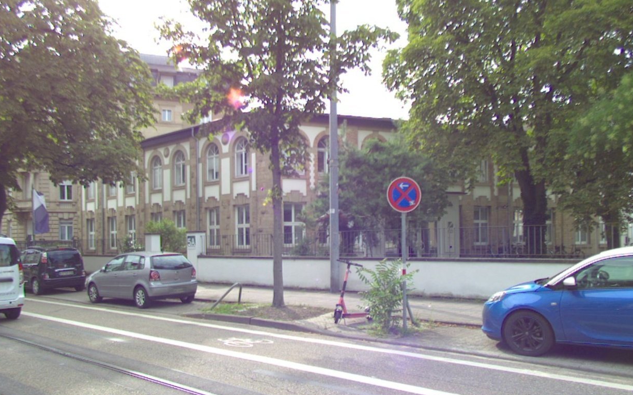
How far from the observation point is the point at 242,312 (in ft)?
37.0

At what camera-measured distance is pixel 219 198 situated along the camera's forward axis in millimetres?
28092

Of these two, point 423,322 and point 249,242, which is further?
point 249,242

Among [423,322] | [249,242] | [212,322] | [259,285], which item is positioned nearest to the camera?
[423,322]

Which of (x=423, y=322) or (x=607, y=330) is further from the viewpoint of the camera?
(x=423, y=322)

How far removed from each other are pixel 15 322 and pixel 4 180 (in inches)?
566

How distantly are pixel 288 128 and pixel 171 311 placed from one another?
17.6ft

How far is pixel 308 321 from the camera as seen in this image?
1009cm

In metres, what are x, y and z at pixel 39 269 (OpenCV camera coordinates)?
(-5.48, 1.37, 9.85)

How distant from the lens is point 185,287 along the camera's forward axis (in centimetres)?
1334

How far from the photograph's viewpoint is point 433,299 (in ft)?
42.1

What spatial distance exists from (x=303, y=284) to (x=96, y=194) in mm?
26333

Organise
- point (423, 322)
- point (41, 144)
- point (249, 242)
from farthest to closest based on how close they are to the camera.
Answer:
point (249, 242), point (41, 144), point (423, 322)

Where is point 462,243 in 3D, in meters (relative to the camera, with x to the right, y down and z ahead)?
(8.38, 2.62, 30.18)

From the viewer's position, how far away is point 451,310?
1103 centimetres

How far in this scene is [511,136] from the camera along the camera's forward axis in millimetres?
19857

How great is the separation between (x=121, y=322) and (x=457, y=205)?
68.2 ft

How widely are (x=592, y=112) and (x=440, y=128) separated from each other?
8.17 meters

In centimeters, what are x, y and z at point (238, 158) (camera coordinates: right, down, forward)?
(-425, -202, 2790)

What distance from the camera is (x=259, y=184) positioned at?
1020 inches

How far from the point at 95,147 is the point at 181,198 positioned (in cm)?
1059

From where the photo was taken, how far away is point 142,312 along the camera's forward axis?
1265 cm

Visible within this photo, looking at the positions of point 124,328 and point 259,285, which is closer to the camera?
point 124,328
